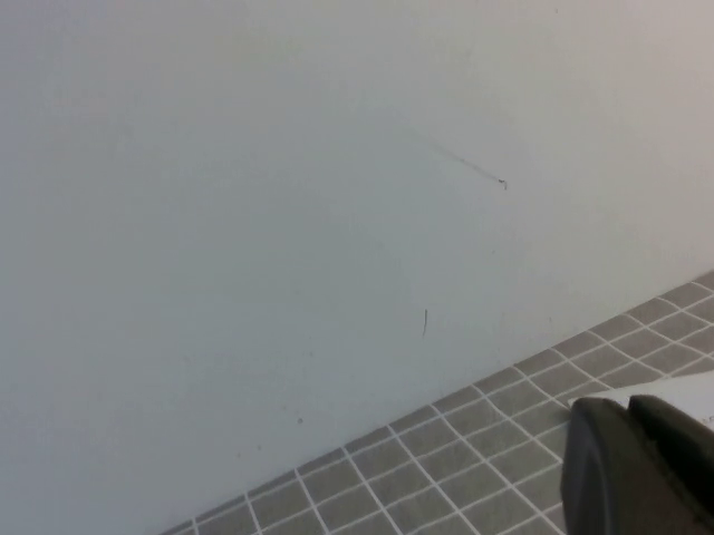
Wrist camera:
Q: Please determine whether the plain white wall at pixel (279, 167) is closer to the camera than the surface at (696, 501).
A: Nope
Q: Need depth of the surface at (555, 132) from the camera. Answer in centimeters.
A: Around 63.2 cm
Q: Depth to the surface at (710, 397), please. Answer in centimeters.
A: Around 61.5 cm
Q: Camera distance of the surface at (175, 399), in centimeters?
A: Around 58.0 cm
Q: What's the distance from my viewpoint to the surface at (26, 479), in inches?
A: Around 21.7 in
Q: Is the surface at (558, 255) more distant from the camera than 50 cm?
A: Yep
